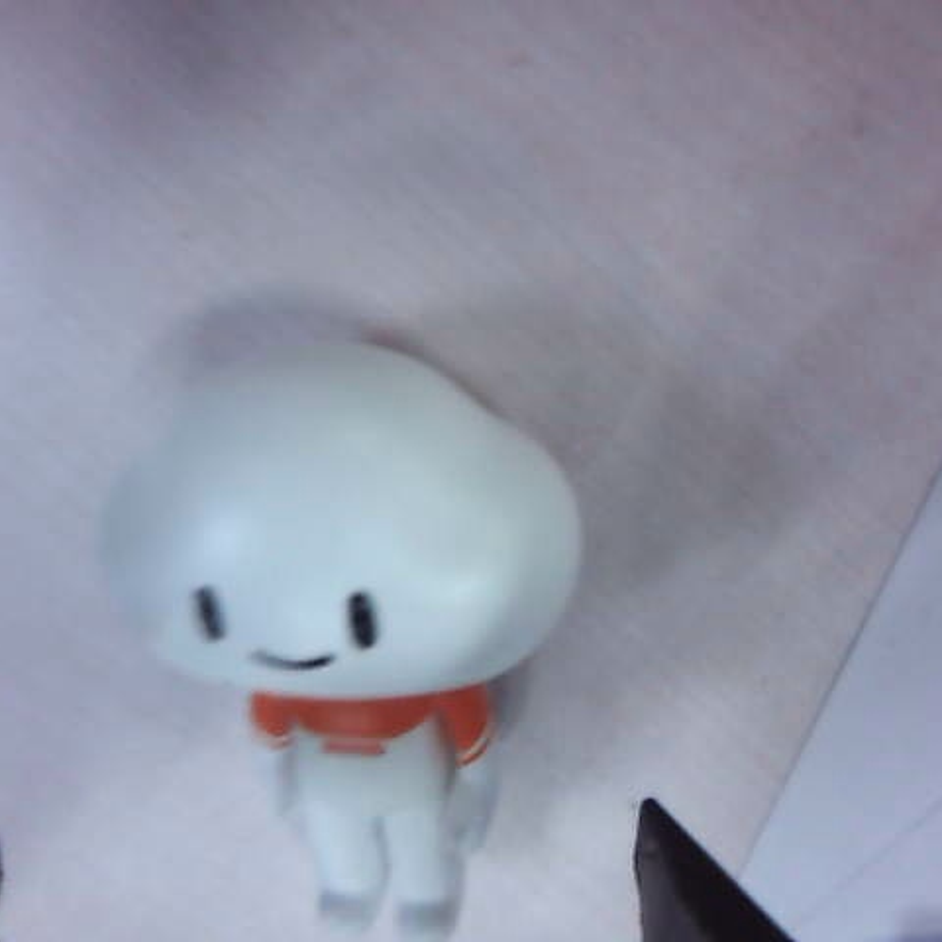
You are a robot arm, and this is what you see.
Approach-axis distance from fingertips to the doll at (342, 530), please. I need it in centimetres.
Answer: 1.3 centimetres
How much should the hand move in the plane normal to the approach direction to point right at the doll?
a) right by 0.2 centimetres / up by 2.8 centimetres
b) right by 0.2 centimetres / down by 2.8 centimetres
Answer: a
